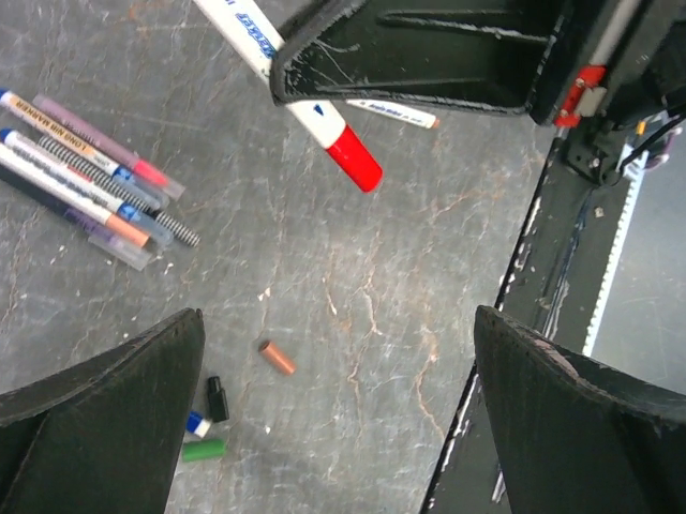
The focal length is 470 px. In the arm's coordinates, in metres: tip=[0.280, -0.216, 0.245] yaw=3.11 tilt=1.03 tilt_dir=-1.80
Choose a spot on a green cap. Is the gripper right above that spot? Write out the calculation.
Green cap: pixel (207, 449)
Spot straight below the gripper: (247, 313)
Offset right in the picture ≈ -0.030 m
Offset up in the picture ≈ -0.101 m
Picture right, in the arm's axes = (cos(yaw), sin(yaw)) = (cos(3.11), sin(3.11)) = (-1.000, 0.032)
Picture up, in the arm's axes = (-sin(yaw), cos(yaw)) = (-0.032, -1.000)
Move = offset right × picture right + offset up × picture up = -0.030 × (-1.000, 0.032) + (-0.101) × (-0.032, -1.000) = (0.033, 0.100) m
Target = tip + move = (0.280, -0.216) + (0.033, 0.100) = (0.313, -0.116) m
Length of the move = √(0.033² + 0.100²) = 0.105 m
Lined up (within 0.02 m)? 0.105 ≥ 0.02, so no
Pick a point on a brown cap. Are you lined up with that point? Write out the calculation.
Brown cap: pixel (270, 350)
Spot straight below the gripper: (247, 313)
Offset right in the picture ≈ 0.017 m
Offset up in the picture ≈ -0.028 m
Picture right, in the arm's axes = (cos(yaw), sin(yaw)) = (cos(3.11), sin(3.11)) = (-1.000, 0.032)
Picture up, in the arm's axes = (-sin(yaw), cos(yaw)) = (-0.032, -1.000)
Move = offset right × picture right + offset up × picture up = 0.017 × (-1.000, 0.032) + (-0.028) × (-0.032, -1.000) = (-0.016, 0.029) m
Target = tip + move = (0.280, -0.216) + (-0.016, 0.029) = (0.264, -0.187) m
Length of the move = √((-0.016)² + 0.029²) = 0.033 m
Lined up (within 0.02 m)? 0.033 ≥ 0.02, so no
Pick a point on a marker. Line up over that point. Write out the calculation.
Marker: pixel (15, 139)
Spot straight below the gripper: (247, 313)
Offset right in the picture ≈ -0.164 m
Offset up in the picture ≈ 0.121 m
Picture right, in the arm's axes = (cos(yaw), sin(yaw)) = (cos(3.11), sin(3.11)) = (-1.000, 0.032)
Picture up, in the arm's axes = (-sin(yaw), cos(yaw)) = (-0.032, -1.000)
Move = offset right × picture right + offset up × picture up = -0.164 × (-1.000, 0.032) + 0.121 × (-0.032, -1.000) = (0.160, -0.126) m
Target = tip + move = (0.280, -0.216) + (0.160, -0.126) = (0.440, -0.342) m
Length of the move = √(0.160² + (-0.126)²) = 0.204 m
Lined up already (within 0.02 m)? 0.204 ≥ 0.02, so no
